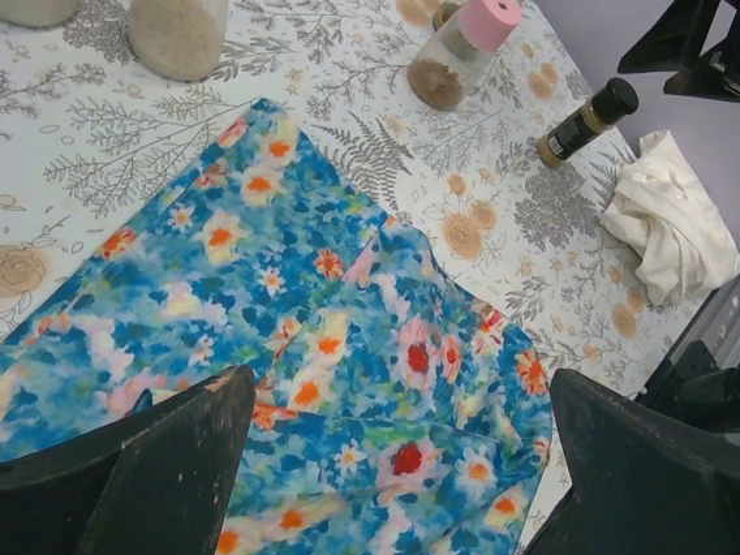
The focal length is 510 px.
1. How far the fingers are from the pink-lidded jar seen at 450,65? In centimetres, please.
Approx. 40.7 centimetres.
